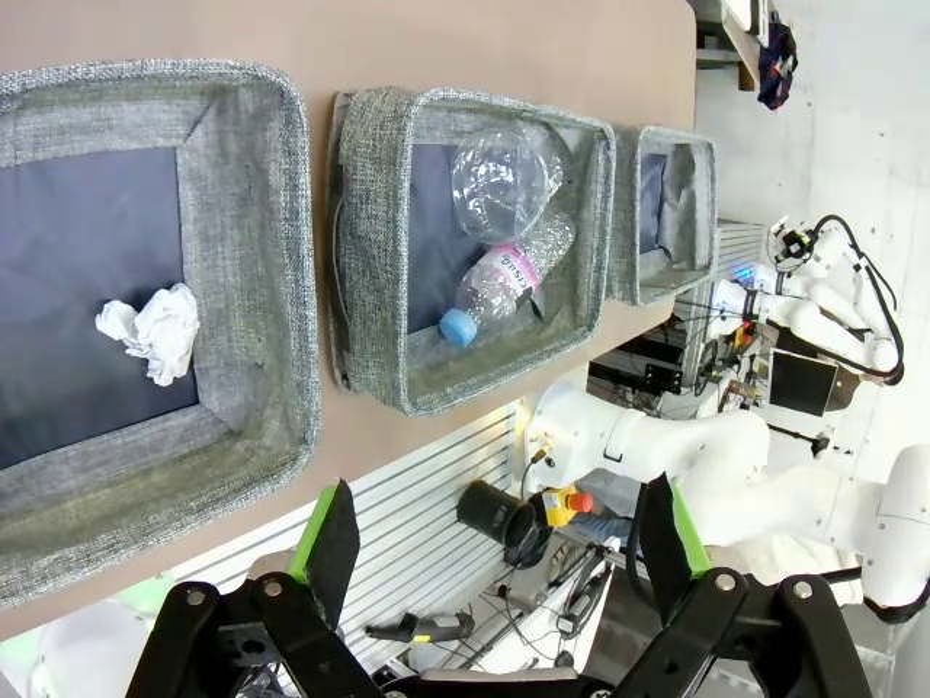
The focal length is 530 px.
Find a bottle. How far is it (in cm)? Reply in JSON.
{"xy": [504, 277], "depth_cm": 45.1}
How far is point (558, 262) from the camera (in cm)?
54.6
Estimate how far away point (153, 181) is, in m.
0.247
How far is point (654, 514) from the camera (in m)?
0.124
